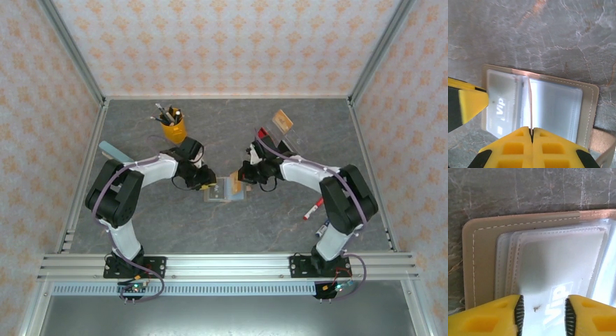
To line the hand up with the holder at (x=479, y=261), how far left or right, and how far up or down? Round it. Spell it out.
One inch to the left, one inch up.
